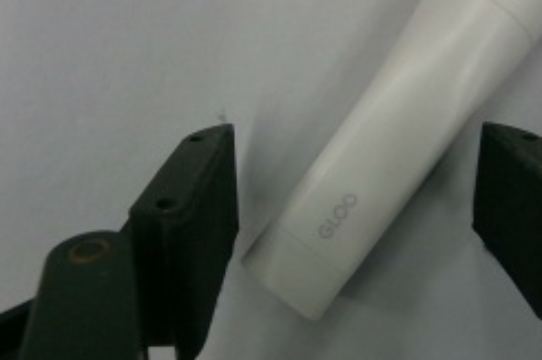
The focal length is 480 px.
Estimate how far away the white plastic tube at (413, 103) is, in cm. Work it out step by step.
Physical size: about 1.9 cm
Edges: (376, 74), (454, 136)
Size in the image = sqrt((454 - 376)^2 + (136 - 74)^2) = 100 px
Distance from the camera = focal length * physical size / size in the image = 480 * 1.9 / 100 = 9.1 cm
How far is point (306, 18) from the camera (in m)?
0.11
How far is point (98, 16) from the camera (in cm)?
11.8
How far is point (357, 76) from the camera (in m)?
0.11
